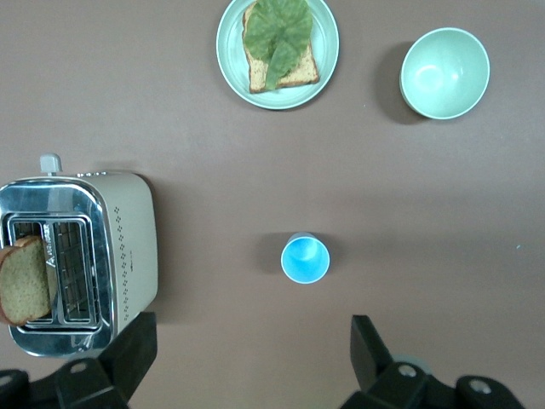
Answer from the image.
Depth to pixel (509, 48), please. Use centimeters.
Roughly 54.7 cm from the viewpoint.
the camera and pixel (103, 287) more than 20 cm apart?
yes
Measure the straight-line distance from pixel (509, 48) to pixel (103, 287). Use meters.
Somewhere around 0.732 m.
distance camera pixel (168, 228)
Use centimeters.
It's about 60.8 cm away.
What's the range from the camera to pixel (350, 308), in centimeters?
Maybe 62.5 cm.
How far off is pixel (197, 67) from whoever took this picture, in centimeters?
Close to 56.3 cm.
